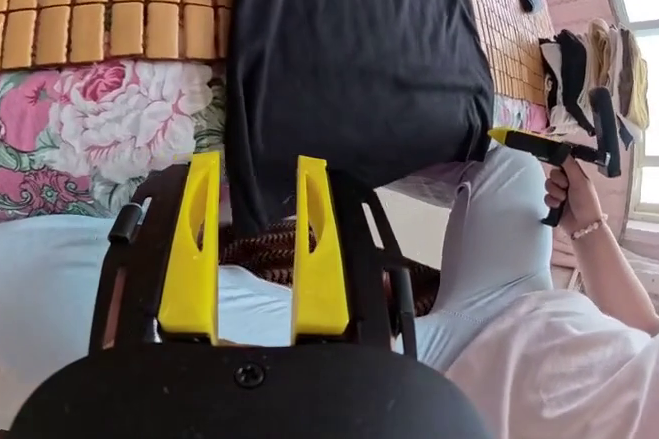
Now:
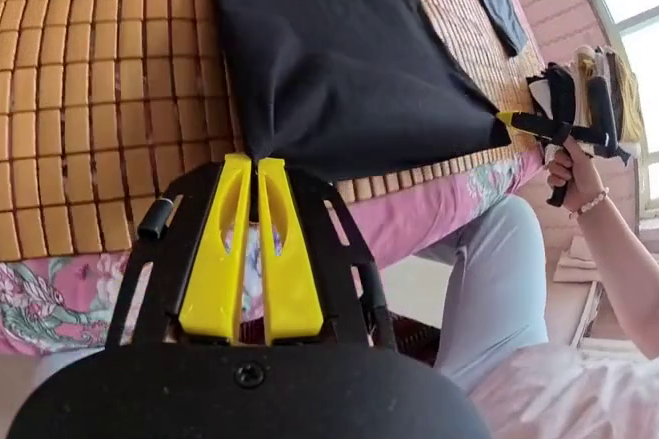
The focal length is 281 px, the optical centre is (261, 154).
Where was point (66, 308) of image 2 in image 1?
[7, 146]
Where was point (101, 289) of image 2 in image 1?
[53, 117]
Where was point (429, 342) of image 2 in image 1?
[427, 279]
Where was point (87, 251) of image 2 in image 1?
[46, 63]
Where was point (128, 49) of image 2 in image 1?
out of view
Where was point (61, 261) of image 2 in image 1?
[14, 79]
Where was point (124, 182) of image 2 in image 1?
out of view
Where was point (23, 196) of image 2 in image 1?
out of view
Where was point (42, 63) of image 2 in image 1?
out of view
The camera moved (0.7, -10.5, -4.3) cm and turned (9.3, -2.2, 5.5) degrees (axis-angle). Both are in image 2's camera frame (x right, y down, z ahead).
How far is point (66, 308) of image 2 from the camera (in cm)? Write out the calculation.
Same point in image 1: (7, 146)
Lens distortion: too large to triangulate
Depth by eye ≈ 19.7 cm
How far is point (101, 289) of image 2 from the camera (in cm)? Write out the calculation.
Same point in image 1: (53, 117)
Lens distortion: too large to triangulate
Depth by eye ≈ 20.9 cm
